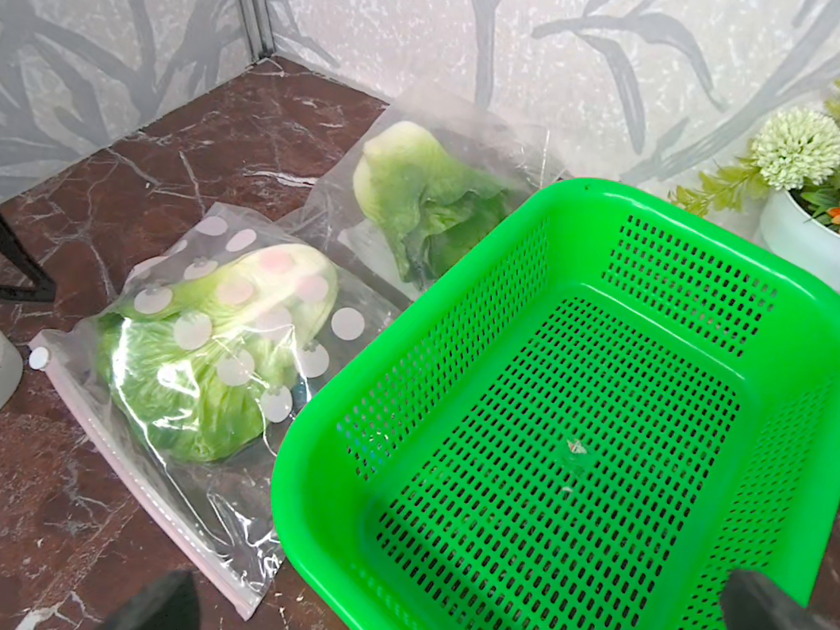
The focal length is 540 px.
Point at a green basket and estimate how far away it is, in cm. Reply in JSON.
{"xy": [585, 438], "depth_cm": 41.8}
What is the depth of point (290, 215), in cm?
54.1
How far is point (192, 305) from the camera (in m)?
0.388
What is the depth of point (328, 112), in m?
0.709
